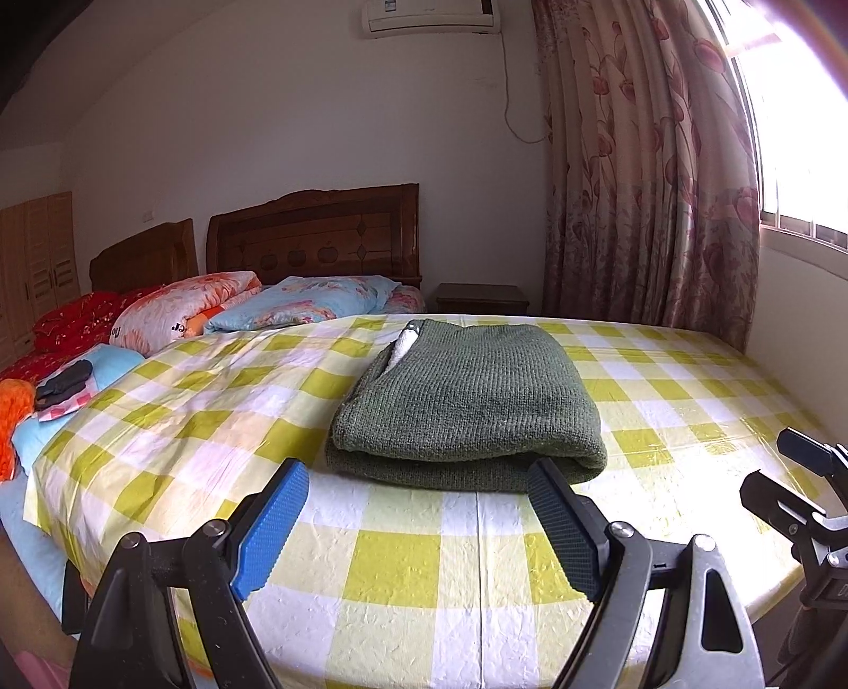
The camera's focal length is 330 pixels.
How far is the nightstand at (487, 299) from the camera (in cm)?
172.6
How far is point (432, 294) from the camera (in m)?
1.956
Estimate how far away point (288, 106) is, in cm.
148.0
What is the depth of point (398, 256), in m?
1.773
